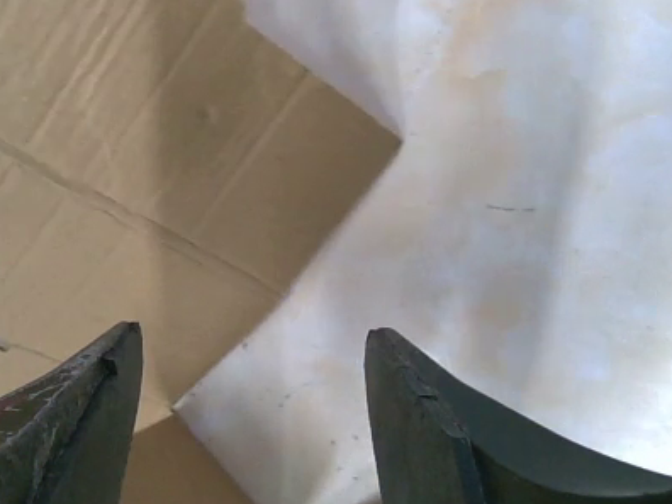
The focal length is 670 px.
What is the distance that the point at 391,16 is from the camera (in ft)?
0.622

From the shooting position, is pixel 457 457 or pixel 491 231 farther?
pixel 491 231

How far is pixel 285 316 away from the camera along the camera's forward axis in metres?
0.212

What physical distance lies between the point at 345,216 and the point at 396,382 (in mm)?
89

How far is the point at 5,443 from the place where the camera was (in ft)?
0.248

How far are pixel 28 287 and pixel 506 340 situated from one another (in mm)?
135

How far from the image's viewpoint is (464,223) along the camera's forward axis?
0.190 metres

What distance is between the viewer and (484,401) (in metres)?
0.102

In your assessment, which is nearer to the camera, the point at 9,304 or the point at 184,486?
the point at 9,304

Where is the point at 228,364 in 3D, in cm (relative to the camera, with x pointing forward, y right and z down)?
(22.1, -3.6, 3.8)

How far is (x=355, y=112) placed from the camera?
18.6cm

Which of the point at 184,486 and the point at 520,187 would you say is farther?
the point at 184,486

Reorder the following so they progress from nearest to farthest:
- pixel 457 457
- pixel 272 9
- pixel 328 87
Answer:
pixel 457 457, pixel 328 87, pixel 272 9

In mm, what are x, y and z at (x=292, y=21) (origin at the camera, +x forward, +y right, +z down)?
(199, -13, -69)

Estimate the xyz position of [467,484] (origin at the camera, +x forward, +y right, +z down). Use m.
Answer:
(0.081, 0.015, 0.028)

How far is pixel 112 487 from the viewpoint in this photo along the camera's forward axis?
119 millimetres

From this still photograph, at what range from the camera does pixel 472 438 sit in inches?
3.39

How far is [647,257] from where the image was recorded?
0.176 m

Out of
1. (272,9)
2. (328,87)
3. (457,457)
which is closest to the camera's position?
(457,457)

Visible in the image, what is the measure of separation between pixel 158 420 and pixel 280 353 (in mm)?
51

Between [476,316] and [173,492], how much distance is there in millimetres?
105

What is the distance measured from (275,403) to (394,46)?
4.57 inches

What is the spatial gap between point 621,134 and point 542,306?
48 millimetres
